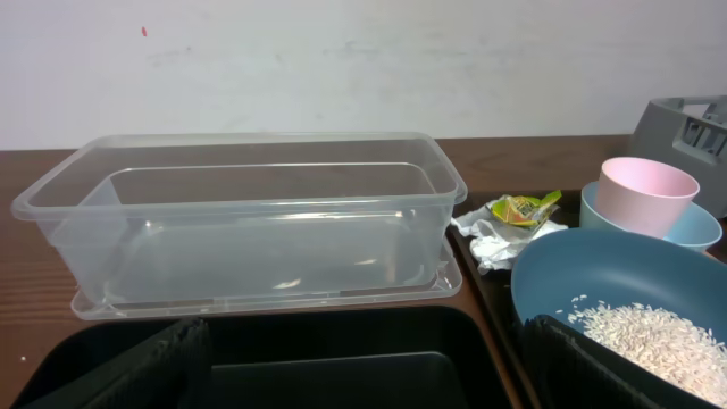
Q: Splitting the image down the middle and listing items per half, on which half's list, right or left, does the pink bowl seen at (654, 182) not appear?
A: left
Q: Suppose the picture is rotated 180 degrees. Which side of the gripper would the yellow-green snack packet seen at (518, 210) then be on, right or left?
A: left
